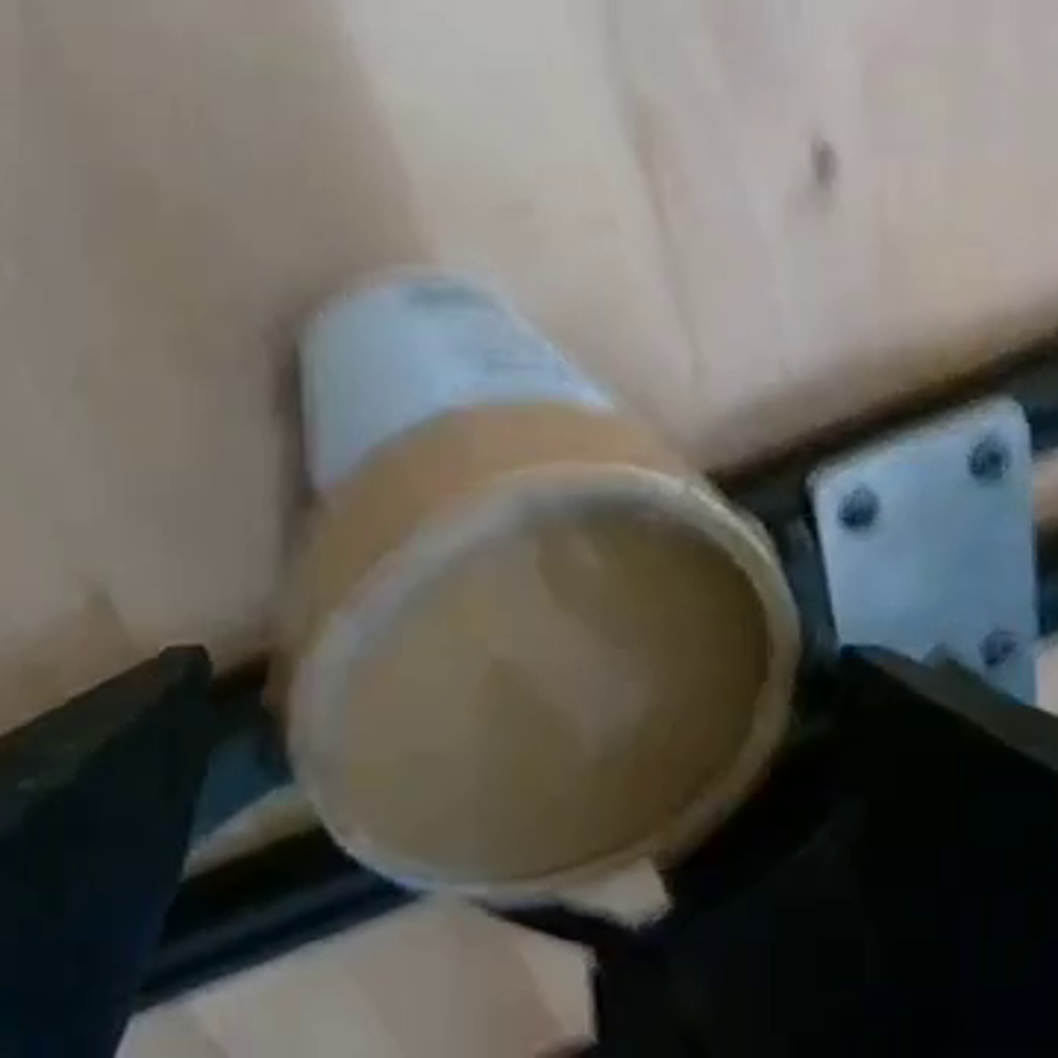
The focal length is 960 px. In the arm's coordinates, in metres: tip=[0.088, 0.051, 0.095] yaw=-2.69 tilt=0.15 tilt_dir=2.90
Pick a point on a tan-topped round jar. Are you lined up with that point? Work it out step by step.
Tan-topped round jar: pixel (512, 662)
Going straight down, the gripper lands at: (534, 696)
Gap right in the picture ~ -0.002 m
Gap up in the picture ~ 0.005 m
Picture right, in the arm's axes = (cos(yaw), sin(yaw)) = (cos(-2.69), sin(-2.69)) = (-0.900, -0.436)
Picture up, in the arm's axes = (-sin(yaw), cos(yaw)) = (0.436, -0.900)
Move = gap right * picture right + gap up * picture up = -0.002 * (-0.900, -0.436) + 0.005 * (0.436, -0.900) = (0.004, -0.004) m
New position = tip + move = (0.088, 0.051) + (0.004, -0.004) = (0.092, 0.047) m
Length of the move = sqrt(0.004**2 + (-0.004)**2) = 0.006 m
Lined up (within 0.02 m)? 0.006 < 0.02, so yes
